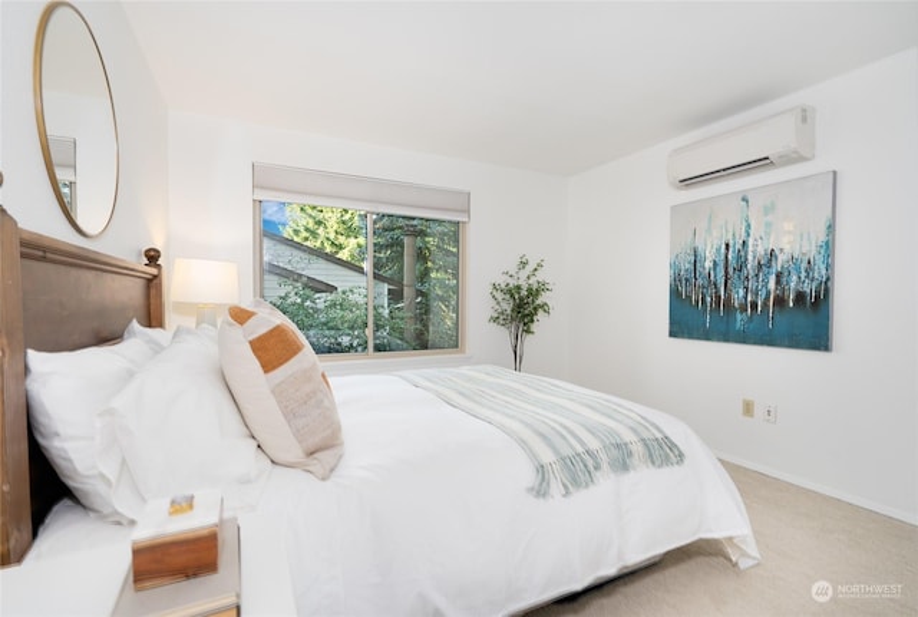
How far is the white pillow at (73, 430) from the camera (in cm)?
89.8
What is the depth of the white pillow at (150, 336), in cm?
152.3
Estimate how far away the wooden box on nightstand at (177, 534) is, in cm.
61.7
